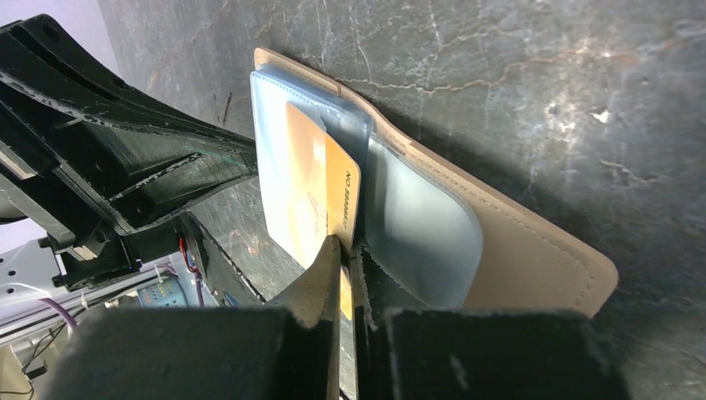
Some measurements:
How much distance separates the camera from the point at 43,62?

6.0 inches.

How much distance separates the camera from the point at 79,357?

1.2 inches.

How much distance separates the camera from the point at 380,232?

5.3 inches.

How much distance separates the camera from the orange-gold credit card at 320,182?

5.7 inches.

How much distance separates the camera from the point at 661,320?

2.9 inches.

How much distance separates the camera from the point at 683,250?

2.6 inches.

